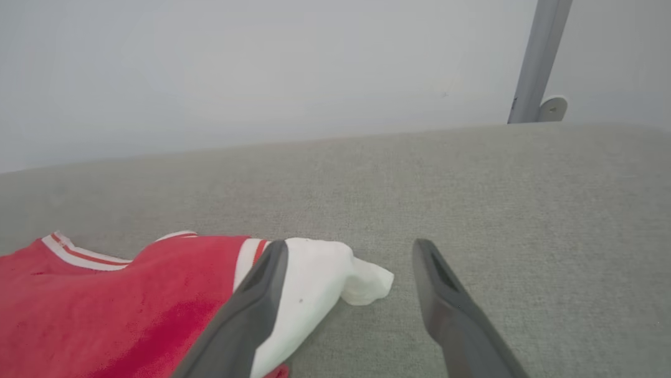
Input: Checking: how far is the slim grey metal post at (545, 40) from my camera right now (mm)?
Output: 441 mm
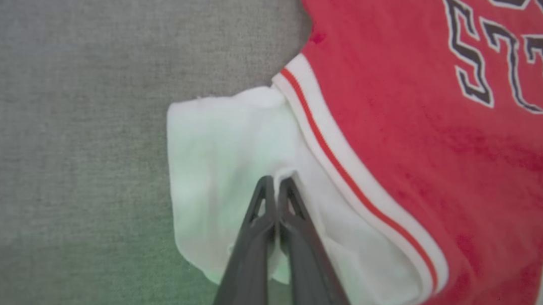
Input: Checking: how far is point (361, 47) from my camera right now (mm)?
Output: 118 mm
